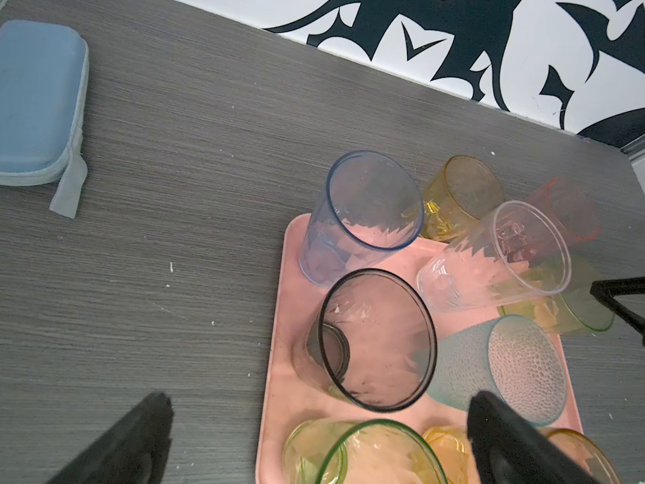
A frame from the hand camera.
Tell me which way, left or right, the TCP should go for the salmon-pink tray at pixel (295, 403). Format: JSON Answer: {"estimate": "left"}
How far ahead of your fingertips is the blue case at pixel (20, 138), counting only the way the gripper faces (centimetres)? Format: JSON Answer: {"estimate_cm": 23}
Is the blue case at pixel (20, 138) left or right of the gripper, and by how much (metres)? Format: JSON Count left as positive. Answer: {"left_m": 0.26}
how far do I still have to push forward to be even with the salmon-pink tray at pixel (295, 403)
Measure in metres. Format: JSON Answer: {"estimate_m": 0.14}
